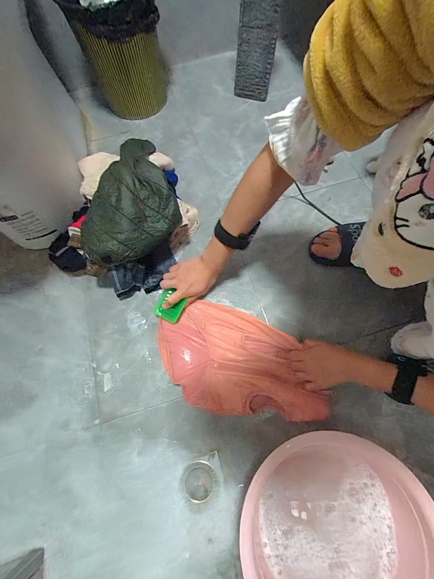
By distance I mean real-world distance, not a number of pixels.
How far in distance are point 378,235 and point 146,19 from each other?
0.841 metres

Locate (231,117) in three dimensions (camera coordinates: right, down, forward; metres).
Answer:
(0.047, -0.552, 0.756)

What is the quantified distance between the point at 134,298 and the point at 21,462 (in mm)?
370

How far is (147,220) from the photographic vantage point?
0.476 metres

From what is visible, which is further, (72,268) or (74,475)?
(72,268)

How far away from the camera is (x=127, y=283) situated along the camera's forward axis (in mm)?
537

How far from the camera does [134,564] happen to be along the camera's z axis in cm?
39.7

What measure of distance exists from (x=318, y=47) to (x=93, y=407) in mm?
633

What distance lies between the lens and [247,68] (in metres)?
0.714

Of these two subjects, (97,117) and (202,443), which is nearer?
(202,443)

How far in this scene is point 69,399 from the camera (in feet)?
1.588

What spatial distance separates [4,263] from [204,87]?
0.841 m

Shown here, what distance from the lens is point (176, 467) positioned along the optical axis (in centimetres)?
45.1

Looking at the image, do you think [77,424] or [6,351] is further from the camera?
[6,351]

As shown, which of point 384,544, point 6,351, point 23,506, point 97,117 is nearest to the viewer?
point 384,544

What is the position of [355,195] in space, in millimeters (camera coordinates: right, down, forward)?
(373, -252, 633)

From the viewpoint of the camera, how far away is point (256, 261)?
1.912ft

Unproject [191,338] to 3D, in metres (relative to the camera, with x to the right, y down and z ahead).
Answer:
(-0.055, 0.106, 0.512)

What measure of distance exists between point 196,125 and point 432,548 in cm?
105.2

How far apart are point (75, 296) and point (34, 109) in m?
0.515

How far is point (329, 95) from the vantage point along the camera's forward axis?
210 mm

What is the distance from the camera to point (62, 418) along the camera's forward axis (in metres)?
0.472

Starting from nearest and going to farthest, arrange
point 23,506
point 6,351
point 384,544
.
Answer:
point 384,544, point 23,506, point 6,351
